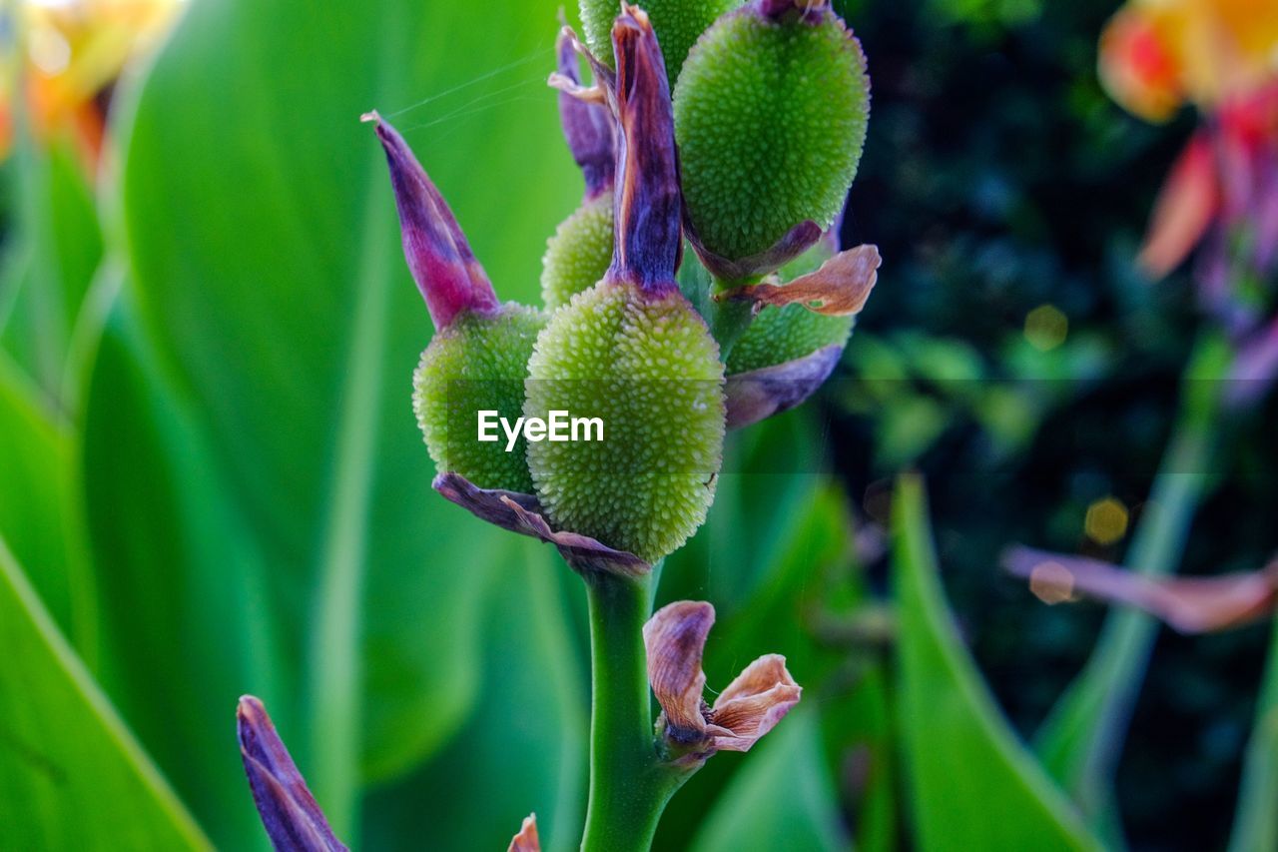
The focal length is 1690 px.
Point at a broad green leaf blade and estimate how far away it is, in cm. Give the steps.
Location: (176, 582)
Edges: (114, 306), (233, 847)
Span in the image = sqrt((233 - 114)^2 + (847 - 306)^2) = 554 px
Physical span: about 9.4 cm
Depth = focal length * physical span / span in the image = 1690 * 9.4 / 554 = 28.7 cm
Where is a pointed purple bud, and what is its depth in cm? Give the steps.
Location: (432, 237)
Edges: (373, 112), (465, 309)
Span in the image = sqrt((465 - 373)^2 + (309 - 112)^2) = 217 px
Physical span: about 2.2 cm
Depth = focal length * physical span / span in the image = 1690 * 2.2 / 217 = 17.1 cm
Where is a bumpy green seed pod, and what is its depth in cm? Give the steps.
Location: (631, 351)
Edges: (628, 550), (643, 13)
Span in the image = sqrt((643 - 628)^2 + (550 - 13)^2) = 537 px
Physical span: about 5.3 cm
Depth = focal length * physical span / span in the image = 1690 * 5.3 / 537 = 16.7 cm
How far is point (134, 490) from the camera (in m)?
0.292
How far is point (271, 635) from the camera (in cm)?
28.6
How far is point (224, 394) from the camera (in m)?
0.275
